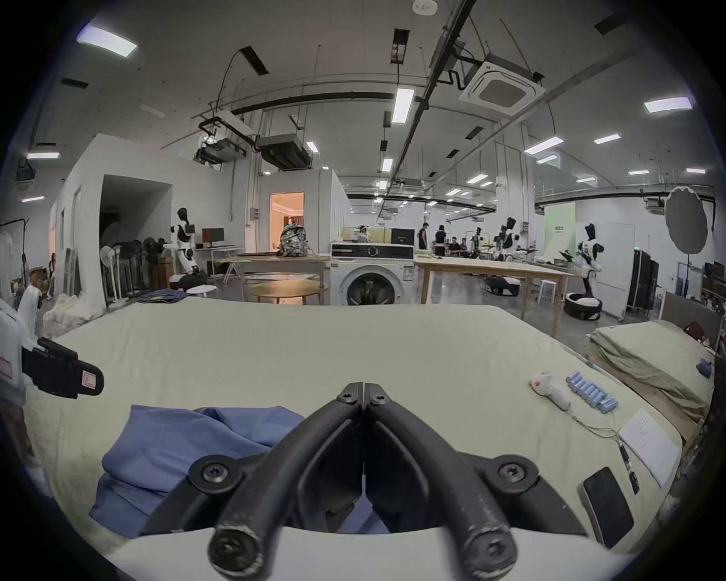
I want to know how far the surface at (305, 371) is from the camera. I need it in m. 0.48 meters
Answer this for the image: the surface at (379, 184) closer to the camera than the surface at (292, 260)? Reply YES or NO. NO
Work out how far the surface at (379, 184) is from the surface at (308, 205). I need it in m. 3.74 meters
